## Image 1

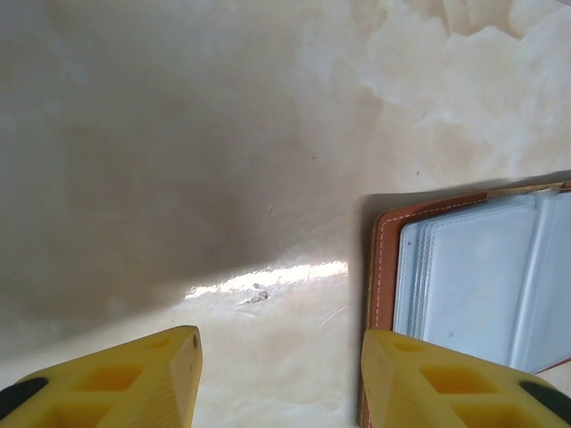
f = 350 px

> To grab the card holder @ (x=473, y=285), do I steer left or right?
right
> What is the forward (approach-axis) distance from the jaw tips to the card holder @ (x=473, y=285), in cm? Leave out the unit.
4.7
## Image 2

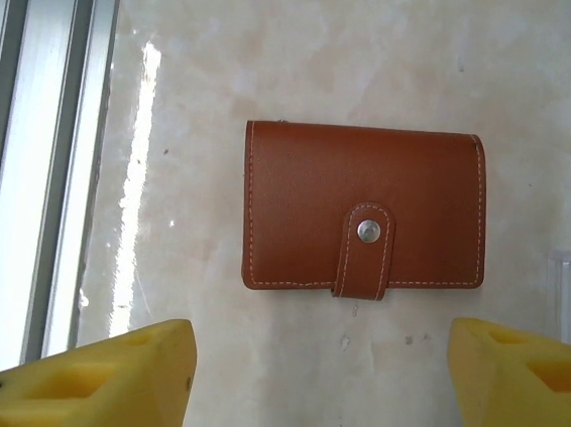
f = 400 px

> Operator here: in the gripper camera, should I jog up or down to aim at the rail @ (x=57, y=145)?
up
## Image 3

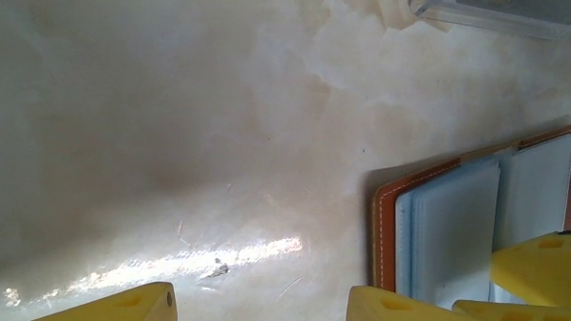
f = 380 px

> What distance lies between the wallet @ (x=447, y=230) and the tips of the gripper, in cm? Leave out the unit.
11.0
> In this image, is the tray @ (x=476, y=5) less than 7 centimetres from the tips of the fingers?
no
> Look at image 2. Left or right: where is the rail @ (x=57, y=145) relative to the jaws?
left
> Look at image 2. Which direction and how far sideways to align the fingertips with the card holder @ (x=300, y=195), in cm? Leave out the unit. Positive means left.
0.8
